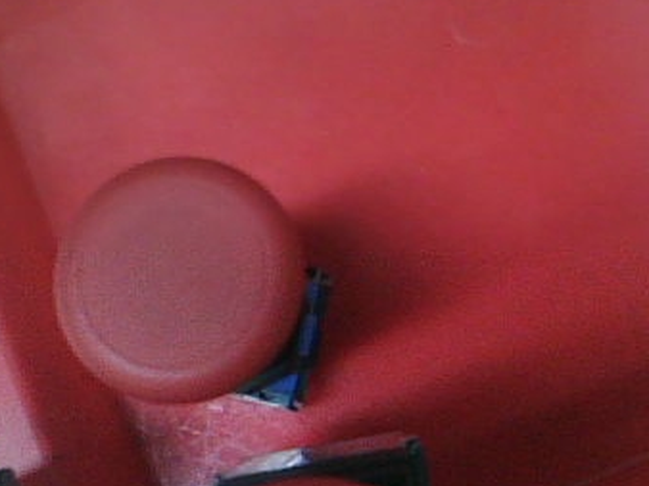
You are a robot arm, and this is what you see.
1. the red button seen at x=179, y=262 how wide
About 36 mm
